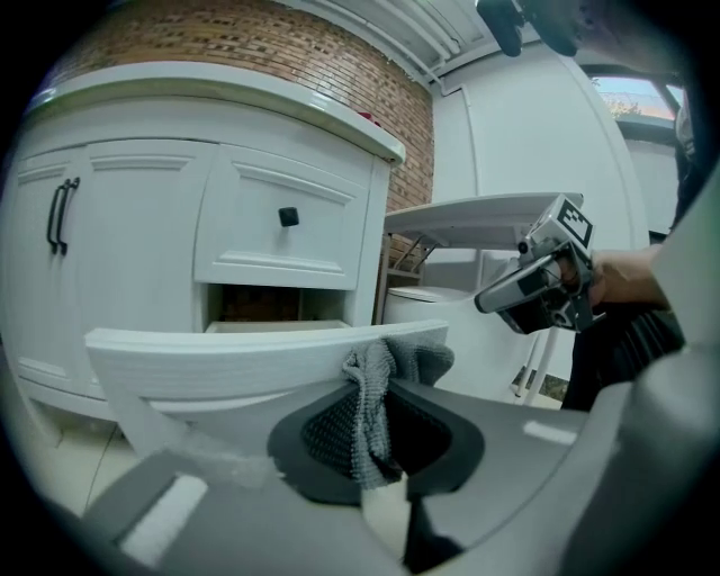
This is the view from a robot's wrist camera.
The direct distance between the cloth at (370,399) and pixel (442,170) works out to 165.4 centimetres.
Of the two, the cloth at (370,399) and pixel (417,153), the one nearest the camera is the cloth at (370,399).
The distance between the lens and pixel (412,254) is 101.4 centimetres.
